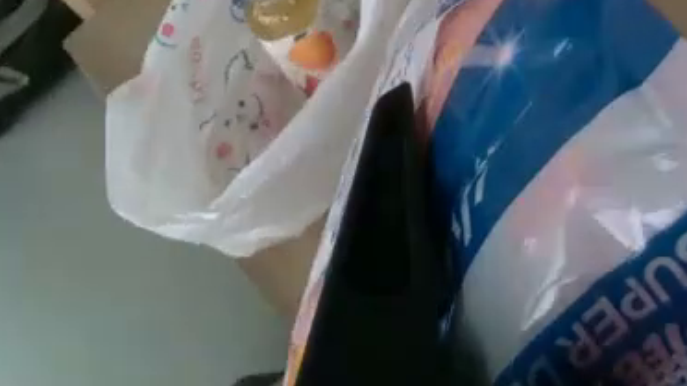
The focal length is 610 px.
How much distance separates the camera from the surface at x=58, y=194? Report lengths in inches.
About 67.7 inches.
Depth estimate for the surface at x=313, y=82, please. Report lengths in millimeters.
About 539 millimeters.
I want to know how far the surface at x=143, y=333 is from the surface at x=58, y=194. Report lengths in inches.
About 21.8 inches.
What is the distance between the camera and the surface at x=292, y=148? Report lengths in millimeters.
About 446 millimeters.
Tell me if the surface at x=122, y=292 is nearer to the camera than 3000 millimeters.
Yes.
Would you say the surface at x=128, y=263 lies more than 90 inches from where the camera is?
No.
